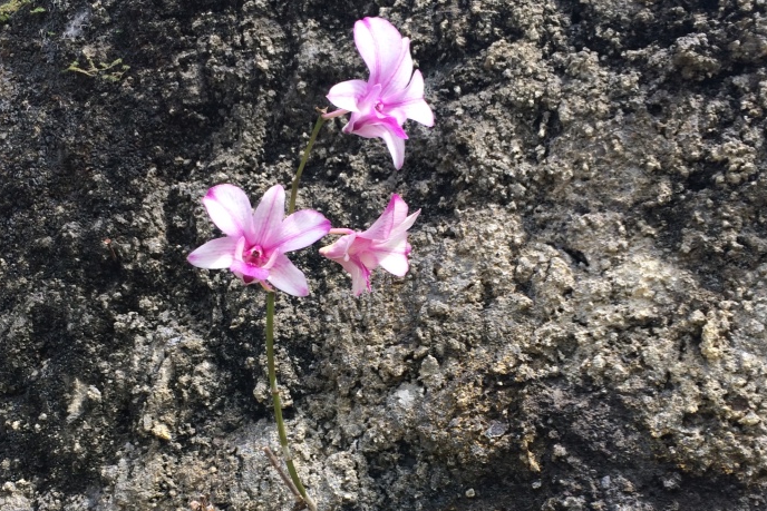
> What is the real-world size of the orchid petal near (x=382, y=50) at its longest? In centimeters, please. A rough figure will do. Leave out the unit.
4
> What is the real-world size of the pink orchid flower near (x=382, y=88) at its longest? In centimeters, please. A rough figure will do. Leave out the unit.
7
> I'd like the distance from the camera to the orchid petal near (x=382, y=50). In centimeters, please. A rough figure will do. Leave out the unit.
55
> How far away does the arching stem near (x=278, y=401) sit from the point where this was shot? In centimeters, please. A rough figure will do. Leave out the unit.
55
